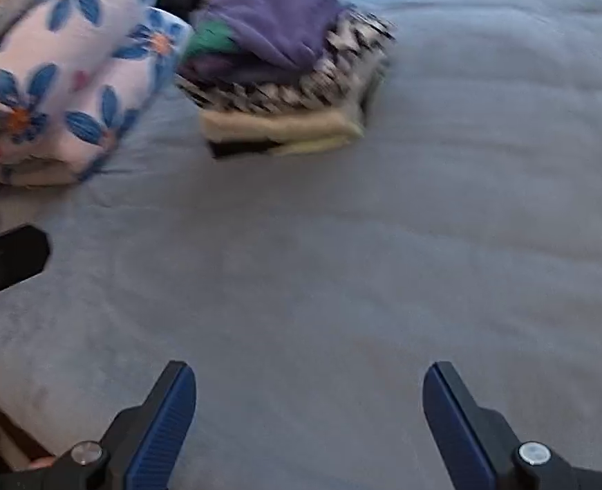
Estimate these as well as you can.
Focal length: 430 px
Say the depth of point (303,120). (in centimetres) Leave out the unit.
63.6
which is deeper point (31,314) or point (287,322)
point (31,314)
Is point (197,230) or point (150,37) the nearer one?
point (197,230)
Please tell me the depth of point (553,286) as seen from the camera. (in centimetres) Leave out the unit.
35.4
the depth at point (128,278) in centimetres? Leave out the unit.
58.5
